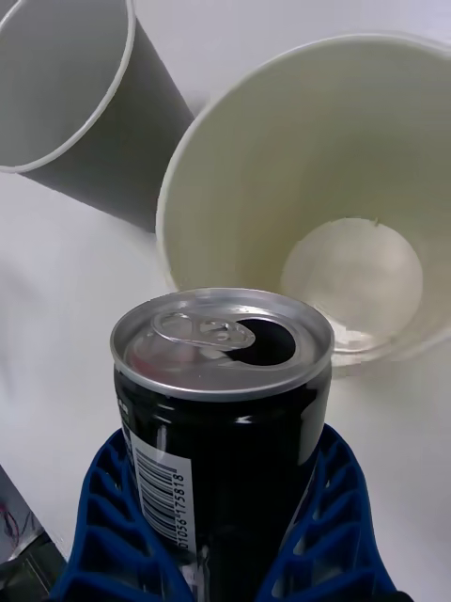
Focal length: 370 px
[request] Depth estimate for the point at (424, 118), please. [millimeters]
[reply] 236 mm
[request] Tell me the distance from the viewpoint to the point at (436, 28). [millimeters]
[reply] 425 mm
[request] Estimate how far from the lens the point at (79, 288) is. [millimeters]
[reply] 563 mm
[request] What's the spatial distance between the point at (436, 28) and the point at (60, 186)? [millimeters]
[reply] 462 mm
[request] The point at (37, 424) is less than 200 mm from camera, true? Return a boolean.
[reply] false
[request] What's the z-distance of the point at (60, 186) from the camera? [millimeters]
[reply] 364 mm
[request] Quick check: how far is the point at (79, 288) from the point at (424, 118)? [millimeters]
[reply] 487 mm
